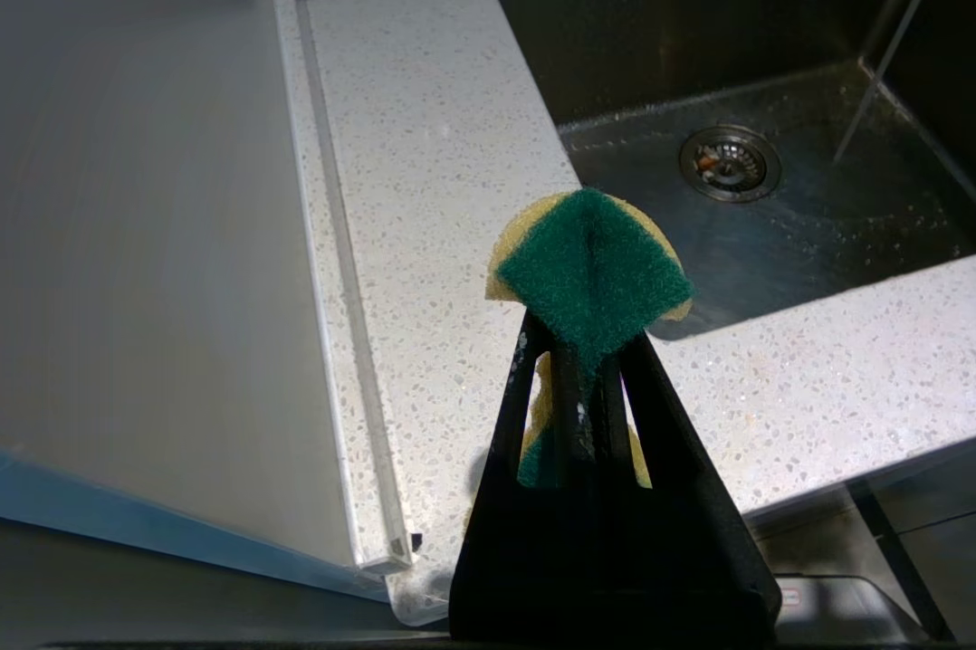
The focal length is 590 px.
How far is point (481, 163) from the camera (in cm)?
40.4
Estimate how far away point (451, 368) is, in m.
0.33
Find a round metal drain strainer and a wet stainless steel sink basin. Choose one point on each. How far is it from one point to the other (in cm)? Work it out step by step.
Round metal drain strainer: pixel (730, 164), depth: about 69.7 cm
Wet stainless steel sink basin: pixel (967, 173), depth: about 67.8 cm
Gap across the image: about 27.2 cm
Depth gap = 69.7 - 67.8 = 1.9 cm
Total distance = sqrt(gap across the image^2 + depth gap^2) = sqrt(27.2^2 + 1.9^2) = 27.3 cm
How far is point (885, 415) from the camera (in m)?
0.32
